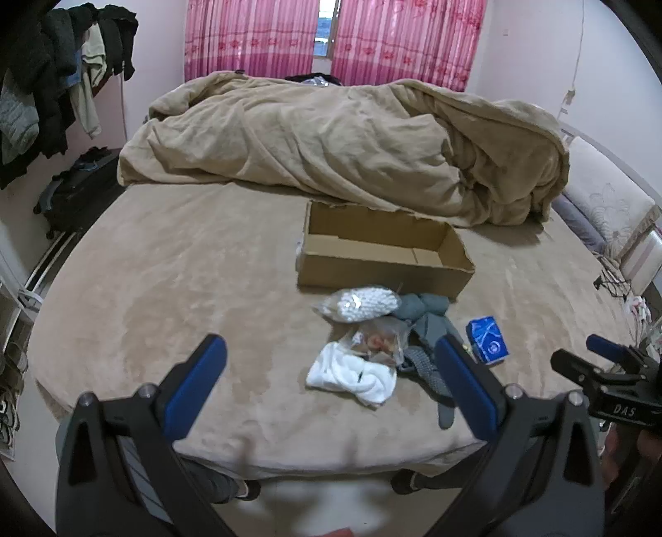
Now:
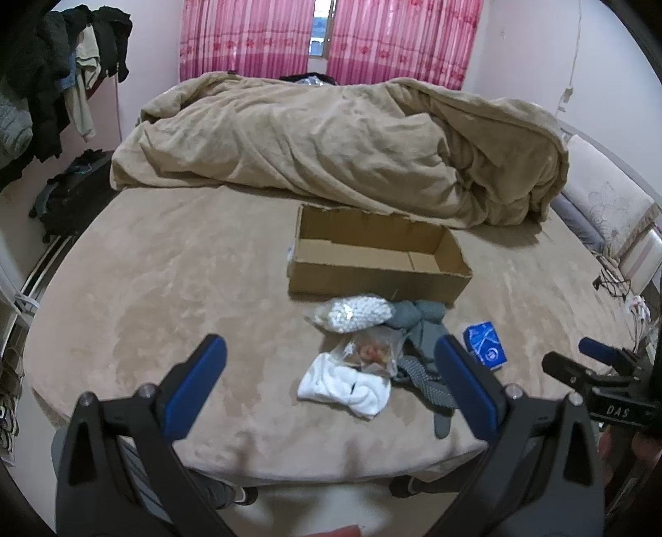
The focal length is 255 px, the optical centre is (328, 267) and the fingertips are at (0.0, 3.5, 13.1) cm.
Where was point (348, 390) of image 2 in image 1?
[355, 378]
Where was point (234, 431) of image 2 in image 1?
[242, 419]
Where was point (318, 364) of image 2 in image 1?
[327, 352]
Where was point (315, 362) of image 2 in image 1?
[323, 351]
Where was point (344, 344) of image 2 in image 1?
[352, 333]
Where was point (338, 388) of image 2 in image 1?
[346, 377]
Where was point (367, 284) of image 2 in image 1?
[374, 277]
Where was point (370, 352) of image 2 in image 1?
[376, 341]
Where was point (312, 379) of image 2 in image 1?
[320, 368]
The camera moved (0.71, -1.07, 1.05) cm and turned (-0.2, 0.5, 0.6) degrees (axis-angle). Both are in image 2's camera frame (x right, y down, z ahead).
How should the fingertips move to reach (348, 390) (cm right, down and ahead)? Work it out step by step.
In image 1: (355, 378)
Lens distortion: too large to triangulate
Depth by eye ~ 23.8 cm
Right of the camera ~ 2.0 cm
Down from the camera ~ 12.5 cm
From the fingertips = (right, down, depth) - fingertips = (2.0, 12.5, 23.8) - (0.0, 3.5, 13.1) = (2.0, 9.0, 10.7) cm
Is that point where the fingertips would close? no
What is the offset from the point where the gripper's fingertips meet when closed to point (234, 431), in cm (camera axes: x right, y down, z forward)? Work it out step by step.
In image 1: (242, 419)
Lens distortion: too large to triangulate
Depth by eye ~ 21.2 cm
Right of the camera ~ -9.8 cm
Down from the camera ~ 17.1 cm
From the fingertips = (right, down, depth) - fingertips = (-9.8, 17.1, 21.2) - (0.0, 3.5, 13.1) = (-9.8, 13.6, 8.1) cm
Is that point where the fingertips would close? no
